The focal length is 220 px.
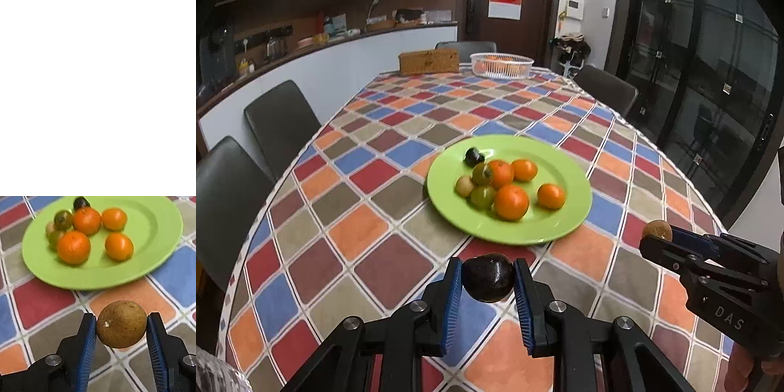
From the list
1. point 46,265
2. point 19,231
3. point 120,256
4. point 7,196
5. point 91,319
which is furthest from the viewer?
point 7,196

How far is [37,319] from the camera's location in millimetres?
231

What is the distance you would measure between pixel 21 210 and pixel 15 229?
0.216ft

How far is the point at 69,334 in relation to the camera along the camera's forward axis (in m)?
0.213

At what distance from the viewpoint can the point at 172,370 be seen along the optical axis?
7.6 cm

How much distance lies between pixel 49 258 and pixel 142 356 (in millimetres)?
161

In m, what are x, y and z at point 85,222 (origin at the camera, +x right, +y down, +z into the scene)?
(-0.017, -0.091, 0.270)

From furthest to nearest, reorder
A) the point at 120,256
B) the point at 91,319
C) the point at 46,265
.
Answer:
the point at 46,265, the point at 120,256, the point at 91,319

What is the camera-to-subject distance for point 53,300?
9.55 inches

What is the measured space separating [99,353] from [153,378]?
2.10 inches

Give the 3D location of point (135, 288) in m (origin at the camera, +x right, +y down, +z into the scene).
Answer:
(0.040, -0.005, 0.230)

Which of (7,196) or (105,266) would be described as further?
(7,196)

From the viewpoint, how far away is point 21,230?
34.3 centimetres

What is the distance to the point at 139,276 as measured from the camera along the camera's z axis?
0.214 m

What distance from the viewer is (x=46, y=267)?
0.251 meters

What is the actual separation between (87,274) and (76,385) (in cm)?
16.9

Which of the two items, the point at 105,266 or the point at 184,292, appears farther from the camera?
the point at 105,266

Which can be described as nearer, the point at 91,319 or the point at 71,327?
the point at 91,319

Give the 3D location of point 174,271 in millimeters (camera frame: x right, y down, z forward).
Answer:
(85, -24, 232)

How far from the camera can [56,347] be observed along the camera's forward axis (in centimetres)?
20.7

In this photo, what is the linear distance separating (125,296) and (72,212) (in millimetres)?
178

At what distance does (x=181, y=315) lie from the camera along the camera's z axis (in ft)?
0.655

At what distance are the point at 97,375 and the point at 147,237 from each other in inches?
6.99
